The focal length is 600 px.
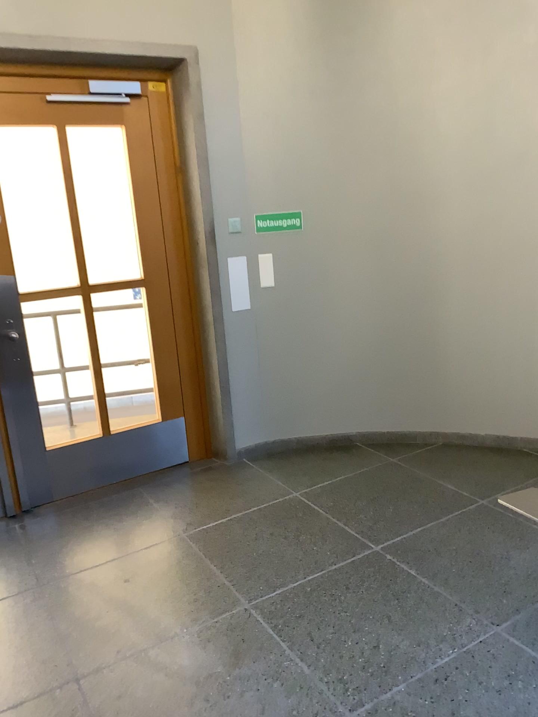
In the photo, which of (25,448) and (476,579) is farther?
(25,448)

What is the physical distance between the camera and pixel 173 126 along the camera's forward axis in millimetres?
3398

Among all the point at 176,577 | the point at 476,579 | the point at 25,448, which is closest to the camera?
the point at 476,579

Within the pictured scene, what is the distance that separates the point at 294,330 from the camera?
385cm

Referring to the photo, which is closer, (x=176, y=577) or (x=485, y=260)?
(x=176, y=577)

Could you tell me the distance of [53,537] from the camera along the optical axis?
3.06 metres

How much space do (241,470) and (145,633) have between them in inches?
59.4

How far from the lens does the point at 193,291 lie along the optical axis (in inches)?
144

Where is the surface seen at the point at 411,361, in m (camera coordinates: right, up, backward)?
(0.93, -0.07, -3.86)

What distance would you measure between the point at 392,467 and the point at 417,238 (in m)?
1.41

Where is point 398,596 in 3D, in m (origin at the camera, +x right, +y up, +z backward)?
(0.53, -1.00, -2.42)

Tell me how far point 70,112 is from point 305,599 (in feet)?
8.82

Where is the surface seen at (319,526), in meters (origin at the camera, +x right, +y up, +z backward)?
(0.26, -0.88, -2.99)

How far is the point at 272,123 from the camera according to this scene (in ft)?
11.7

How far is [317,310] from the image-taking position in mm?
3830

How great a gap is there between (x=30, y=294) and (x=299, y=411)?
1.82 metres

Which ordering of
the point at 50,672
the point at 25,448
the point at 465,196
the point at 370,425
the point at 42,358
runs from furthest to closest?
1. the point at 42,358
2. the point at 370,425
3. the point at 465,196
4. the point at 25,448
5. the point at 50,672

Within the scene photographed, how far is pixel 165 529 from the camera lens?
307cm

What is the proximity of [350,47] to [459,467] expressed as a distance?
2552 millimetres

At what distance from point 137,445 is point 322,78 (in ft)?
8.11

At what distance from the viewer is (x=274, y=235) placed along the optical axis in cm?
371

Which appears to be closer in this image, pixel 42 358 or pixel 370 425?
pixel 370 425

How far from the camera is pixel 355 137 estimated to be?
11.7ft
